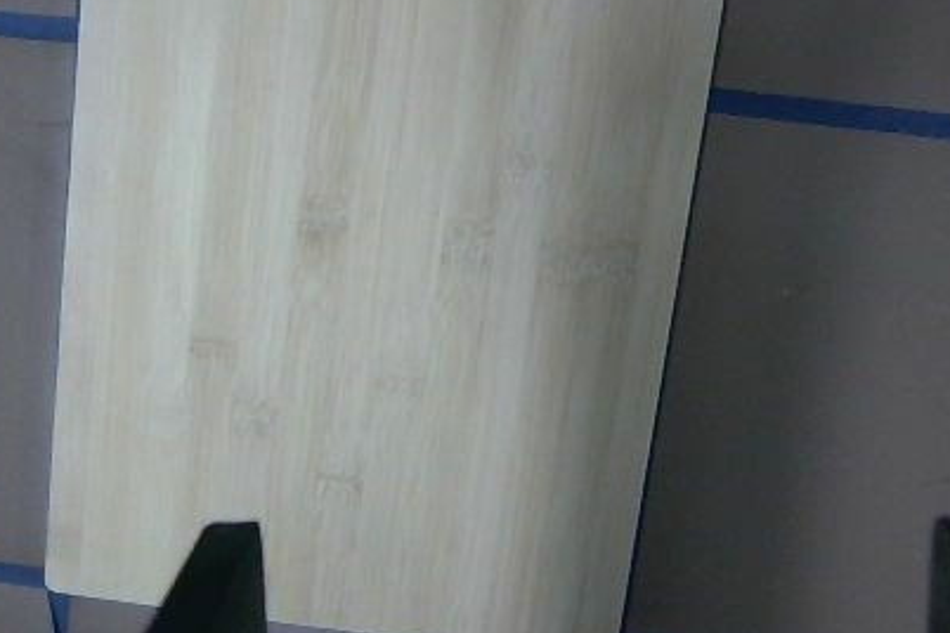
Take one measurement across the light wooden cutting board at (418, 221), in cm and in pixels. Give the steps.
Actual size ≈ 24.1 cm
Edge pixels: (72, 178), (680, 255)
Size in the image = √((680 - 72)² + (255 - 178)²) = 613 px
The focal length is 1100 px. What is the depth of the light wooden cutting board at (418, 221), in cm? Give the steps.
Depth = focal length · actual size / size in the image = 1100 · 24.1 / 613 = 43.2 cm
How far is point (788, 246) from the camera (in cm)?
43.5
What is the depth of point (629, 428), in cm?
44.3
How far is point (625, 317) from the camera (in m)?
0.435
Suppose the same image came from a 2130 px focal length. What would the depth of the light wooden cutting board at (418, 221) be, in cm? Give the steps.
Depth = focal length · actual size / size in the image = 2130 · 24.1 / 613 = 83.7 cm
